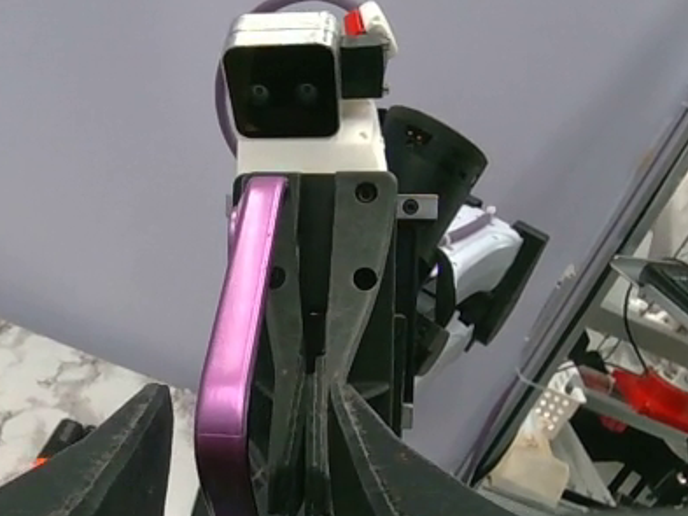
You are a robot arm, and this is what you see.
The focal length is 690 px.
How long would a straight line from point <410, 219> to point <575, 306> be? I need it in inches. 22.9
So how far is point <566, 62> from point <382, 403>? I need it in inches. 22.6
From the camera's point of view, is point <517, 315> more than 70 inches away? No.
Estimate how far from the lens point <382, 403> is. I need it in inches. 9.6
